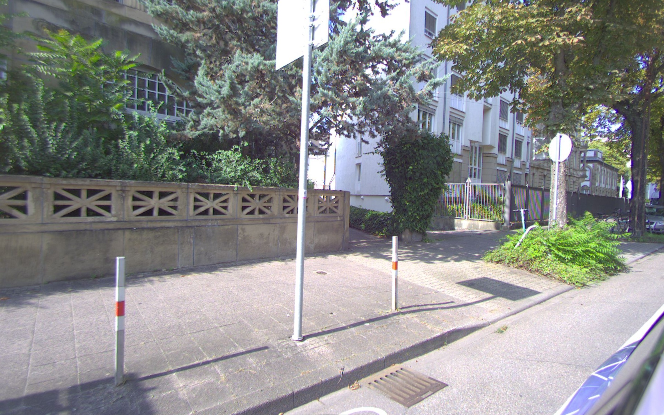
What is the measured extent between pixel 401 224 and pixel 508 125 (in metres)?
25.1

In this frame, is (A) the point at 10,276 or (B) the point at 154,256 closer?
(A) the point at 10,276

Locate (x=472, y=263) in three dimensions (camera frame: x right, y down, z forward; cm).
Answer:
(319, 126, 758)

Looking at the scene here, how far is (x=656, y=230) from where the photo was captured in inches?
626

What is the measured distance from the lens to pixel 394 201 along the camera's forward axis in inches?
415

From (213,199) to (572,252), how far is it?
290 inches

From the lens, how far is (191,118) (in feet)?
23.6

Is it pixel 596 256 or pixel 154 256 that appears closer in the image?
pixel 154 256

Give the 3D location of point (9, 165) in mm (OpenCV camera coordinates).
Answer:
(-4048, -462, 4368)

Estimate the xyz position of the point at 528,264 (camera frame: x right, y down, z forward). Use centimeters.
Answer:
(431, 125, 735)

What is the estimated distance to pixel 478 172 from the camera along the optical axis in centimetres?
2740

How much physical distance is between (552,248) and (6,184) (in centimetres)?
944

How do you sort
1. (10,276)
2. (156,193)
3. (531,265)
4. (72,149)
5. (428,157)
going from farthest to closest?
(428,157) → (531,265) → (156,193) → (72,149) → (10,276)

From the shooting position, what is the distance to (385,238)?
1046 cm

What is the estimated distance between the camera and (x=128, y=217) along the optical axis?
5.17 metres

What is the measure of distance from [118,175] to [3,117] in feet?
4.71

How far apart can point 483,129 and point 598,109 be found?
675cm

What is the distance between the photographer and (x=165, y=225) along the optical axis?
5520mm

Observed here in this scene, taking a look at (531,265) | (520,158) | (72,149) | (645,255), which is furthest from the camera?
(520,158)

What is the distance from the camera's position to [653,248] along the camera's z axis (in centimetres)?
1150

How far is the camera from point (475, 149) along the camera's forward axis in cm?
2690

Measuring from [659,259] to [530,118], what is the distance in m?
5.28

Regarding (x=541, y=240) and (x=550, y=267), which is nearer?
(x=550, y=267)
